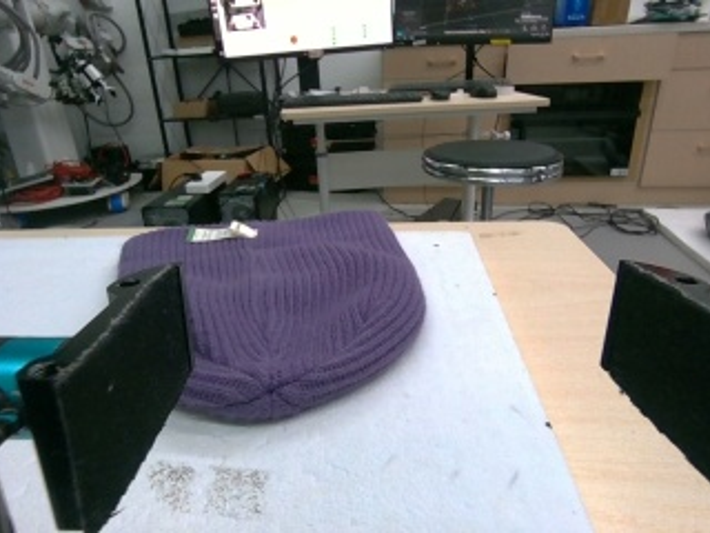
(1) If I'm looking through this camera, how far away is the surface at (586, 89)? Roughly is fine.
Solution: About 2.4m
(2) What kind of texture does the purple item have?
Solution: Ribbed knit
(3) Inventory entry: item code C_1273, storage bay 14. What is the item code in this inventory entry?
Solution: The item code is C_1273.
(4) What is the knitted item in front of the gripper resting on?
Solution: A white sheet on the table
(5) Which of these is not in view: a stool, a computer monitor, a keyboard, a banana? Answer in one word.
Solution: Banana
